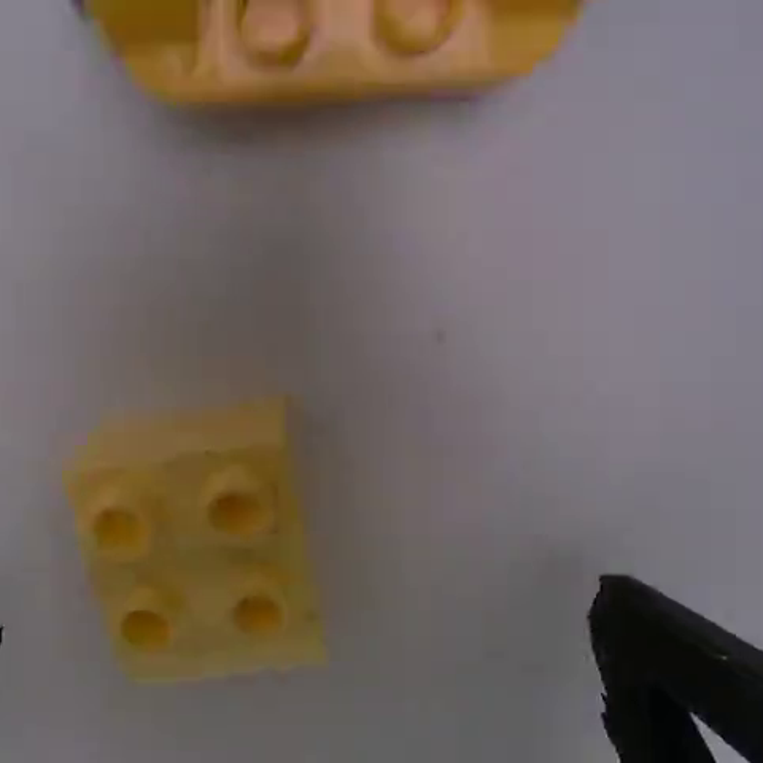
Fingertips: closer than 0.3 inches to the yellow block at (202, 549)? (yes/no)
No.
